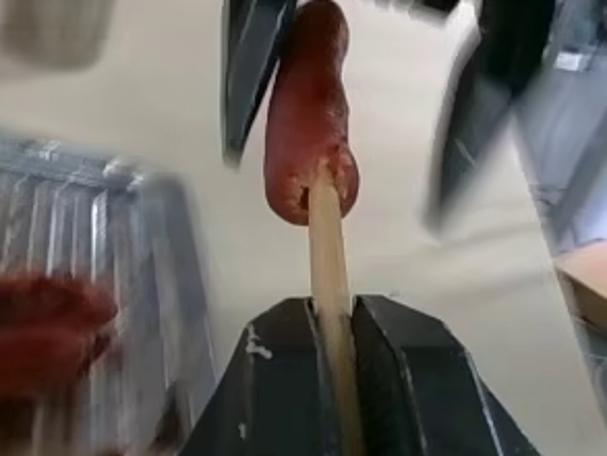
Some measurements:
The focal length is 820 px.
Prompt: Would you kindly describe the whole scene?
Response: A dark gripper in the foreground holds a pale stick with a reddish-brown sausage on its end, while another pair of dark jaws reaches in from the top. To the left, a clear, ridged tray holds more reddish items on a light-coloured surface. The background at the right is cluttered and hard to make out.

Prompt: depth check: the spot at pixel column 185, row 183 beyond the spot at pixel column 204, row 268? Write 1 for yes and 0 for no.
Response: 1

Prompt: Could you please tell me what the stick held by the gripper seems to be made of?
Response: It seems to be made of pale wood.

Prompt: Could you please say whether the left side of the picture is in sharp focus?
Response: No, the left side of the picture looks blurry.

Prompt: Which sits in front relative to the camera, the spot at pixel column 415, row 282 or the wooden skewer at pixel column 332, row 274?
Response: the wooden skewer at pixel column 332, row 274

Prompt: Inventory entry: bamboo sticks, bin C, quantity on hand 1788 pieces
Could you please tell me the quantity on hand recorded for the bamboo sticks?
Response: The recorded quantity on hand is 1788 pieces.

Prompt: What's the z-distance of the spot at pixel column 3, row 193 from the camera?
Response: 243 mm

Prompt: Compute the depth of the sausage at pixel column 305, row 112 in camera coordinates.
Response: 151 mm

